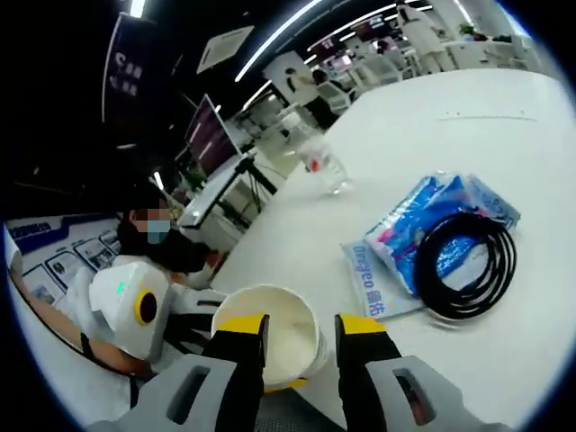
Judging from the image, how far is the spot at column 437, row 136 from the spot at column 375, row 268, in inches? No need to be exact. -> approx. 12 in
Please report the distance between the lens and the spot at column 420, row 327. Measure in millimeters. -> approx. 134 mm
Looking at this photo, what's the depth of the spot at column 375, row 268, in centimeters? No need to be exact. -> approx. 20 cm
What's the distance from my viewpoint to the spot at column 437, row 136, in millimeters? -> approx. 279 mm
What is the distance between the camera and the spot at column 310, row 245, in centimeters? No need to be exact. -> approx. 32 cm
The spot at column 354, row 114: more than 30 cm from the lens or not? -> yes
